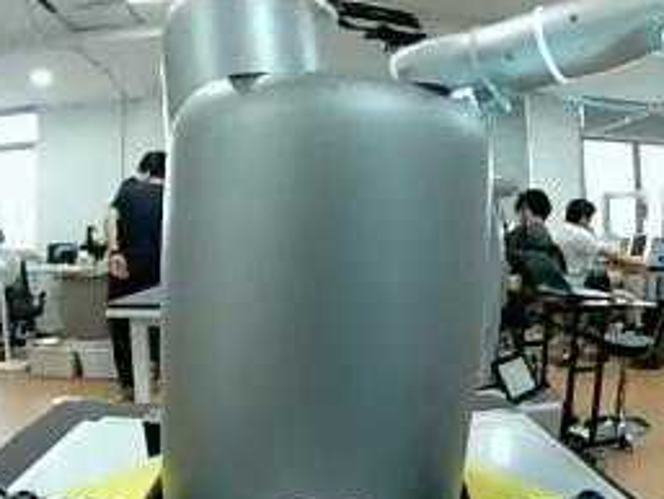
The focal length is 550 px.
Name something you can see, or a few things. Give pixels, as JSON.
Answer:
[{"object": "probe", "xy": [316, 489]}]

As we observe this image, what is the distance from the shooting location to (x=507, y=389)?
218.0 centimetres

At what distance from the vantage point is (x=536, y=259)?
8.535 ft

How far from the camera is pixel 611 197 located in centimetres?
487.0

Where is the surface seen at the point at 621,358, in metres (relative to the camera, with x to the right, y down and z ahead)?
(1.450, 0.532, 2.423)

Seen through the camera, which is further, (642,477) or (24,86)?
(24,86)

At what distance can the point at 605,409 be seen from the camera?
2.753m

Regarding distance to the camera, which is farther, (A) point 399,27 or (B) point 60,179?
(B) point 60,179

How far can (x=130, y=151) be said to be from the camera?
5.267 metres

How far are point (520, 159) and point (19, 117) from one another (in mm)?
5345

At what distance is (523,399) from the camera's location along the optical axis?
2.192 m

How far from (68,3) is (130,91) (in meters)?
2.037

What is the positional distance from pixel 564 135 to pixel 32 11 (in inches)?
195.67

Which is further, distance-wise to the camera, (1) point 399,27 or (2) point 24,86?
(2) point 24,86

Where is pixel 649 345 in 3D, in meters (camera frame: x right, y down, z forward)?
(1.565, 0.457, 2.332)

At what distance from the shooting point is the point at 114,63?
433.8 cm

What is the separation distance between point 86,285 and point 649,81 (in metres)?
5.544

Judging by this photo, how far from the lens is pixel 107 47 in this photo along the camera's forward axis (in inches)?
155.22
